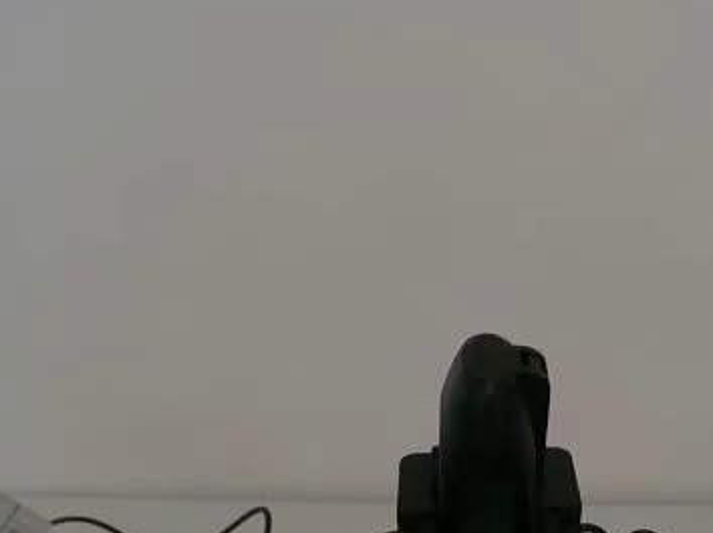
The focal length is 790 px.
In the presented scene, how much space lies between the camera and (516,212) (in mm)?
550

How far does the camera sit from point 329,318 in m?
0.618

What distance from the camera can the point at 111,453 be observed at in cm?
72.5

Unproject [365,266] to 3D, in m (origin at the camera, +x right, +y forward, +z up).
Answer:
(0.008, 0.594, 0.000)

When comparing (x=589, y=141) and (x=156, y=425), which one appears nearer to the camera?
(x=589, y=141)

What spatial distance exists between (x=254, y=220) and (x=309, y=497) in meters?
0.254

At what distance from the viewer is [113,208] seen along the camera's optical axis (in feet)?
2.054

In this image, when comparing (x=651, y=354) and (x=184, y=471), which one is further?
(x=184, y=471)

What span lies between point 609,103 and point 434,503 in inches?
16.15

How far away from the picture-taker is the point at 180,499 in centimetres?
72.9

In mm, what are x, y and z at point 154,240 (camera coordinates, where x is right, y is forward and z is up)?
(-152, 629, 19)

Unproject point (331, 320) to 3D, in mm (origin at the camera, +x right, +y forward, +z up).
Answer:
(-18, 618, -42)

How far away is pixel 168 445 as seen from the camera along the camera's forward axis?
0.706 metres

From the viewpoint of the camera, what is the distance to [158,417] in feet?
2.283

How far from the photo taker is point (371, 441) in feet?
2.139

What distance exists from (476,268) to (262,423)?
23.2cm

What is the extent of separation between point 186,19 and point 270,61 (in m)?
0.062

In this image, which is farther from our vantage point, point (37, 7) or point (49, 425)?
point (49, 425)

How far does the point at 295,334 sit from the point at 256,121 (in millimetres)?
167

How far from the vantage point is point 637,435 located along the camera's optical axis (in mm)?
589

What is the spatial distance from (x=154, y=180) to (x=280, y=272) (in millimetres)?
114
